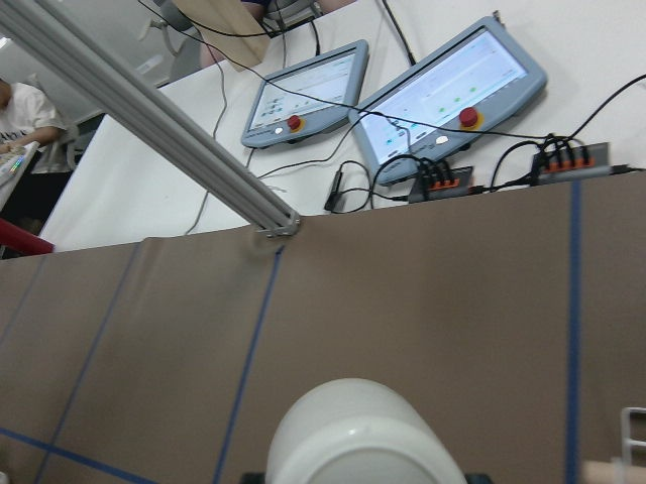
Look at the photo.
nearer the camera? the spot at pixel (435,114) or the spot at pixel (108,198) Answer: the spot at pixel (435,114)
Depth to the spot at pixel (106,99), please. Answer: 0.495 metres
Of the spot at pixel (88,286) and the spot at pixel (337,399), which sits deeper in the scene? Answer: the spot at pixel (88,286)
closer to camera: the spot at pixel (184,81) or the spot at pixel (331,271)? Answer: the spot at pixel (331,271)
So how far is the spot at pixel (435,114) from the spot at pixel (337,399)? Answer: 0.687 metres
